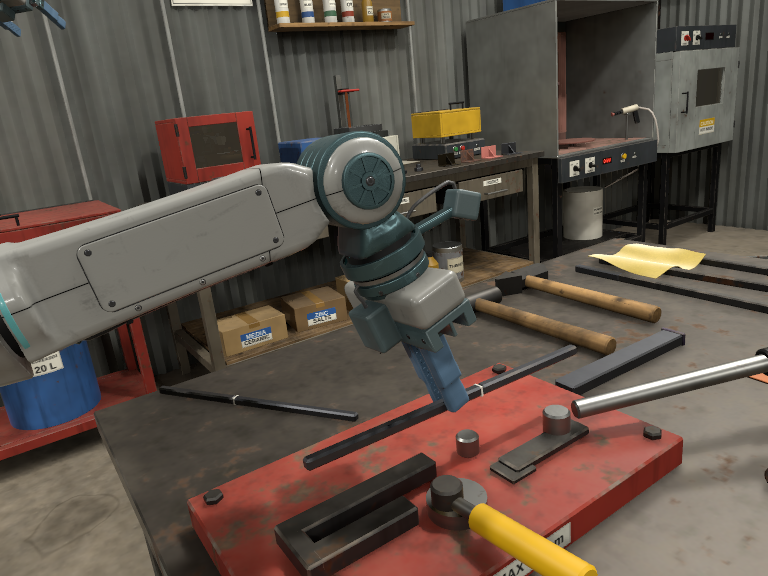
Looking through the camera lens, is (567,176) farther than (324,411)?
Yes

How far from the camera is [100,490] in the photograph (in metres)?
2.079

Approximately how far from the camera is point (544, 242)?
13.262ft

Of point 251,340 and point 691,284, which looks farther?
point 251,340

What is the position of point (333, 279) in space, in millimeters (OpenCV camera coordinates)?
(-302, -51, 3487)

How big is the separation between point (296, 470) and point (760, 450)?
0.448 metres

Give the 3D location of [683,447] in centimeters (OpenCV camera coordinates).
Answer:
(29.8, 15.9, 58.0)

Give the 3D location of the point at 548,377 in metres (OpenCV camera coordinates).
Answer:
(0.212, 0.115, 0.749)

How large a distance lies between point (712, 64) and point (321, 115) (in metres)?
2.765

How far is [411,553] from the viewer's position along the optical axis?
0.440 m

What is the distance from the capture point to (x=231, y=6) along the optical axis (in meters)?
2.853

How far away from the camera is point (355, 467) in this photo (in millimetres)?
552

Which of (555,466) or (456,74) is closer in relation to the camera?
(555,466)

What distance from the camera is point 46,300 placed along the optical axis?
0.347 metres

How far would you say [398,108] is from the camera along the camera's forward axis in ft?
11.539

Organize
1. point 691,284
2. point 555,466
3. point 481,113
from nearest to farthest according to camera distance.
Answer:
point 555,466, point 691,284, point 481,113

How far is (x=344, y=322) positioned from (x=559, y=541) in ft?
7.516

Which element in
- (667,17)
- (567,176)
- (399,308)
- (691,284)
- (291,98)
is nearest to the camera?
(399,308)

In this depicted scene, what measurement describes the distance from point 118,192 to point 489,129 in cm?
220.2

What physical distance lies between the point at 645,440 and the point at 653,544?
0.108 m

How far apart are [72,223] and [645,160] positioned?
10.808 feet

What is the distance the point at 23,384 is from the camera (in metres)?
2.209

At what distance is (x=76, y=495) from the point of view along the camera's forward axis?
2065 mm
